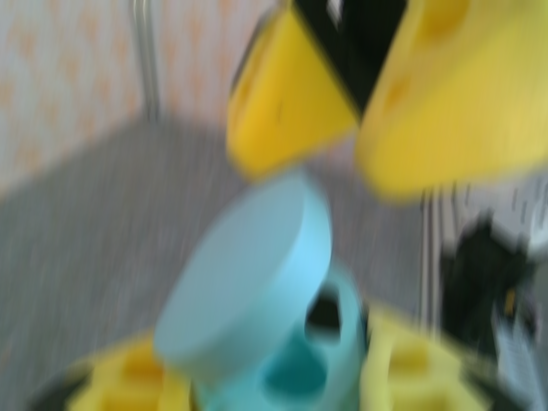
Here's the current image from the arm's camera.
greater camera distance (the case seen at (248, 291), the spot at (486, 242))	the spot at (486, 242)
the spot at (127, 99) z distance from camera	0.820 meters
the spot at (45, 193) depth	0.594 meters
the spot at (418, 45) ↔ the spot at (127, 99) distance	0.876 meters
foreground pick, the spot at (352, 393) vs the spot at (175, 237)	the spot at (352, 393)
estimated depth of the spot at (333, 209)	0.648 meters
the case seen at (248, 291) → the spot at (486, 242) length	0.465 meters
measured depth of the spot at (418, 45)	0.064 meters
